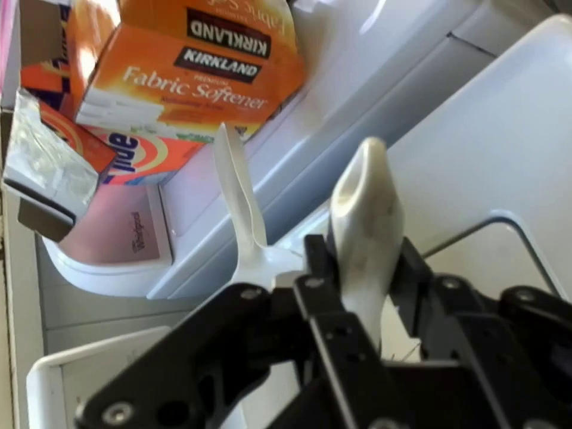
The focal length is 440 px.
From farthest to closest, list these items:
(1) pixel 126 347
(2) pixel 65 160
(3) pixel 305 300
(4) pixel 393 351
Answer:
(1) pixel 126 347
(2) pixel 65 160
(4) pixel 393 351
(3) pixel 305 300

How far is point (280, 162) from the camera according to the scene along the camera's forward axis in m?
0.464

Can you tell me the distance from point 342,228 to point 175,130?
328 mm

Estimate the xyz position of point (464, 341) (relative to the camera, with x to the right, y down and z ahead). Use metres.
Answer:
(0.038, 0.027, 0.095)

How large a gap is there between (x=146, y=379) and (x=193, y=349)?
12mm

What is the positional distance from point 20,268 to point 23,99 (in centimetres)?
53.8

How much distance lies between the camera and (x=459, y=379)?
0.092 metres

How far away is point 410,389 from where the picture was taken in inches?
3.49

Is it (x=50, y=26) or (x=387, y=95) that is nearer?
(x=387, y=95)

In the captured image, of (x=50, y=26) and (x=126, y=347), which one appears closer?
(x=50, y=26)

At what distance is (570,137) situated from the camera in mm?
251

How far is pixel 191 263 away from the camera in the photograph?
64.6 centimetres

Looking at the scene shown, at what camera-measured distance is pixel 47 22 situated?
43.2 centimetres

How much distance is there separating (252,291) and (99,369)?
1.769 ft

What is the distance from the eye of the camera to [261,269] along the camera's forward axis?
382 mm

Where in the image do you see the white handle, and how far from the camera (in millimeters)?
(367,239), 148 millimeters

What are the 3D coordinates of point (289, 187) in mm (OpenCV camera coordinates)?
(4, -31, 504)

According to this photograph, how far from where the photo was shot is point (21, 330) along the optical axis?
0.773 m
